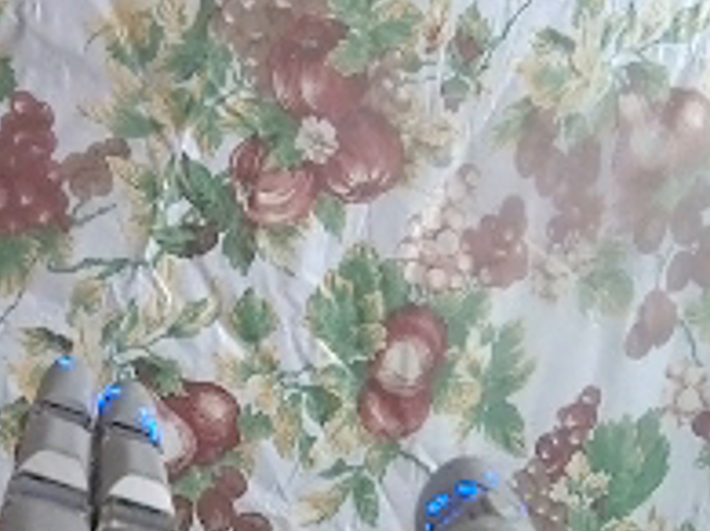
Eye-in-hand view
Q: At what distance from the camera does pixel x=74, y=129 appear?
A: About 551 mm.
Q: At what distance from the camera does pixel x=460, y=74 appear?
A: About 654 mm.
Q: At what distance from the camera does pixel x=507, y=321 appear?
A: About 672 mm.
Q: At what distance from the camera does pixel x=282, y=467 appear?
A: About 607 mm.
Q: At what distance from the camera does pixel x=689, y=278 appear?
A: About 729 mm.
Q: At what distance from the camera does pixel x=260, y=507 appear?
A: About 601 mm.
